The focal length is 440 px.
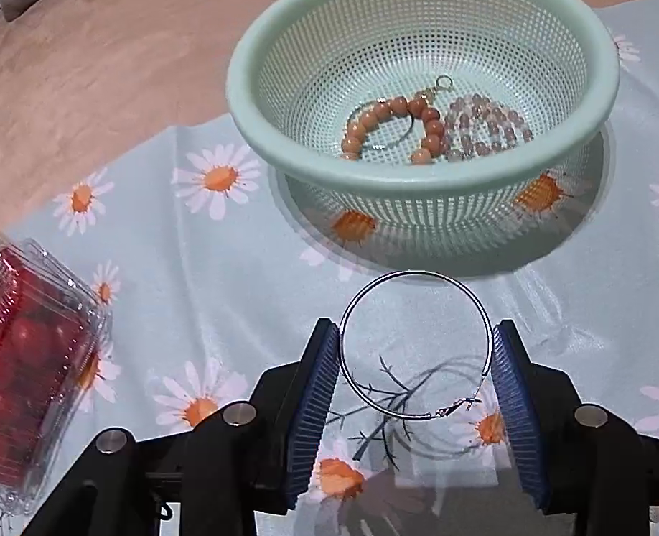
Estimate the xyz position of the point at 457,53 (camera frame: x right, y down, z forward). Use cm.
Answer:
(9.0, -15.6, 28.6)

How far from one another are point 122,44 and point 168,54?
0.115 metres

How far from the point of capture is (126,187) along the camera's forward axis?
0.293 metres

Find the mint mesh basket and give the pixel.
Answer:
[270,56]

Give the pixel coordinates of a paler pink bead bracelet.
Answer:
[486, 128]

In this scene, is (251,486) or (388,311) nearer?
(251,486)

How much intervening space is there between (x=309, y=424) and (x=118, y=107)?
0.379 meters

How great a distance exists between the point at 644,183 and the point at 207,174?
277 mm

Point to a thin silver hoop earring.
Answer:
[414, 345]

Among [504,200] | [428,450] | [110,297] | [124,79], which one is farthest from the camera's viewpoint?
[124,79]

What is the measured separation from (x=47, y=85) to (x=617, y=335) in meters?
0.655

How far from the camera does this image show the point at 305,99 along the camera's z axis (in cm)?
28.1

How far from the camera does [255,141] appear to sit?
187 mm

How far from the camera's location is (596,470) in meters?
0.059

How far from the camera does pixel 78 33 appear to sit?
534 mm

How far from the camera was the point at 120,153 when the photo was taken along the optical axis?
1.062ft

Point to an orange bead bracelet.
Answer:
(393, 124)

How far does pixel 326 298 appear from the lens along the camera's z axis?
22.7cm

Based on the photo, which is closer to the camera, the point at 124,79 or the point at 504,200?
the point at 504,200

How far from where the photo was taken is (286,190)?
0.868ft

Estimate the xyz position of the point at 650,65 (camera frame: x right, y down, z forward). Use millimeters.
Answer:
(235, -150, 240)
